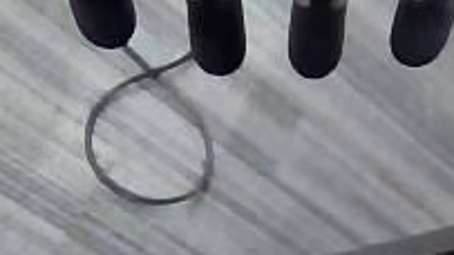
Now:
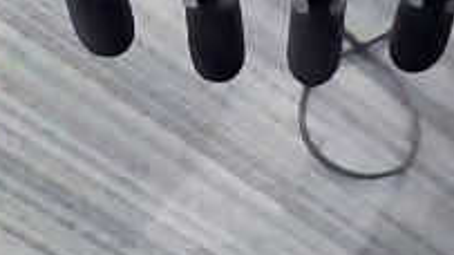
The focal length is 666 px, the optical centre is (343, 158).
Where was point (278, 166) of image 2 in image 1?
[60, 190]
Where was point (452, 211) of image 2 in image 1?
[253, 235]
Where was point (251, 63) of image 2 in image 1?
[34, 84]
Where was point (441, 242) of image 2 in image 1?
out of view
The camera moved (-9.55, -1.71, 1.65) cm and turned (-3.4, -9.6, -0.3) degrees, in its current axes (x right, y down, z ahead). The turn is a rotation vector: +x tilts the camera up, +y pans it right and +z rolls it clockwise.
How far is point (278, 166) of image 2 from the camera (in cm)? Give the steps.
Same point in image 1: (60, 190)
Lens distortion: small
With the camera's turn undone = (60, 190) rotated by (3.4, 9.6, 0.3) degrees = (184, 149)
Parallax in x = 184 − 278 = -94 px
Pixels from centre = 184 − 343 = -159 px
Depth = (focal length × move right − pixels from centre × move ahead) ÷ parallax = (666 × (-9.55) − (-159) × 1.65) ÷ (-94) = (-6360.3 − (-262.35)) ÷ (-94) = -6097.95 ÷ (-94) = 64.9 cm
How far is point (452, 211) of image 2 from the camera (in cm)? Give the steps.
Same point in image 1: (253, 235)
Lens distortion: small
With the camera's turn undone = (253, 235) rotated by (3.4, 9.6, 0.3) degrees = (365, 194)
Parallax in x = 365 − 452 = -87 px
Pixels from centre = 365 − 343 = 22 px
Depth = (focal length × move right − pixels from centre × move ahead) ÷ parallax = (666 × (-9.55) − 22 × 1.65) ÷ (-87) = (-6360.3 − 36.3) ÷ (-87) = -6396.6 ÷ (-87) = 73.5 cm
